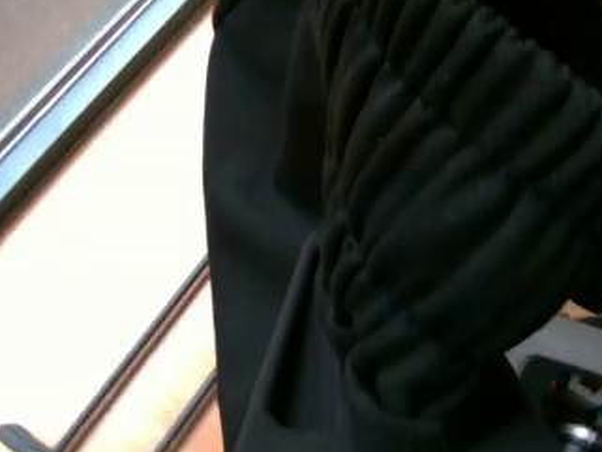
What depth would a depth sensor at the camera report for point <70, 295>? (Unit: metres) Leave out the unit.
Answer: 1.17
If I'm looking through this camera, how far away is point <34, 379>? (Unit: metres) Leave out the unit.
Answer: 1.11
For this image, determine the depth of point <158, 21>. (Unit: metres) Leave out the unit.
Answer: 1.32
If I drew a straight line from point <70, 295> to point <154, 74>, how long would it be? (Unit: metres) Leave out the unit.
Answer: 0.51
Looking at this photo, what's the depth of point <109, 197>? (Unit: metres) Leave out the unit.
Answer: 1.25
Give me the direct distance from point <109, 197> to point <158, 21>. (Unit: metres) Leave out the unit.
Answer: 0.39
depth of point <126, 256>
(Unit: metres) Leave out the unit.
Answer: 1.20
